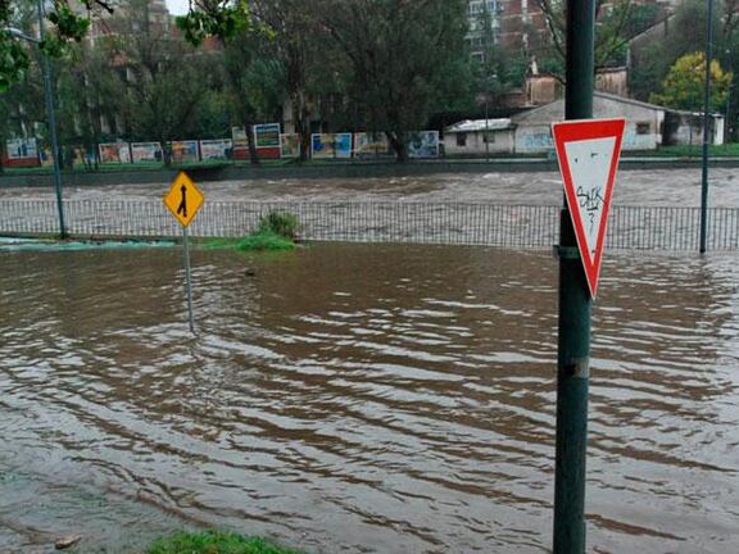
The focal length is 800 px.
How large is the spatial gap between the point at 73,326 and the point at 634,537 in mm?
10313

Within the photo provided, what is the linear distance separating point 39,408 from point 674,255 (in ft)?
50.7

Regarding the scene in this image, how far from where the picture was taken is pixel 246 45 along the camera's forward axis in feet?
178

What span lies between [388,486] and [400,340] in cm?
488

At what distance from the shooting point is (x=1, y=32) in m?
5.68

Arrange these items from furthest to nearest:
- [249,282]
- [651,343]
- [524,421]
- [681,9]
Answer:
[681,9]
[249,282]
[651,343]
[524,421]

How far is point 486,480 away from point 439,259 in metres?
12.6

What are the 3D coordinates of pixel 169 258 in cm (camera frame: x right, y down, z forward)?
(-530, -49, 2101)

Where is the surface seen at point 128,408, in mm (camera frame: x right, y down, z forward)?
(-2783, 1521, 9132)

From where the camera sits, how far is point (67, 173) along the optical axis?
57738 millimetres

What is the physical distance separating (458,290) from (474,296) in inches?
28.6

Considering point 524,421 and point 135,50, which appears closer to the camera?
point 524,421

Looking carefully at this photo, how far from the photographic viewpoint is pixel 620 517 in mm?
6304

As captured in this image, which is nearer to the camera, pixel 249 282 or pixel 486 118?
pixel 249 282

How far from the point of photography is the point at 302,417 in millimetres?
8724

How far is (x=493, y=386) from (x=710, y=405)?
7.70ft

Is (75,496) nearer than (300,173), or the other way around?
(75,496)

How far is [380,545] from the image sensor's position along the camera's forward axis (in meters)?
5.97

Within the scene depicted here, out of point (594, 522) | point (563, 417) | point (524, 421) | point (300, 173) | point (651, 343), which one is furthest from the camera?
point (300, 173)

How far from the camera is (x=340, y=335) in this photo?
12.2m

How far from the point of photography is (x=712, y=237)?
76.1 feet

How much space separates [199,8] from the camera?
6275 millimetres

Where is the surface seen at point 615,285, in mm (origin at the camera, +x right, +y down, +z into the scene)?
(4785, 162, 15674)
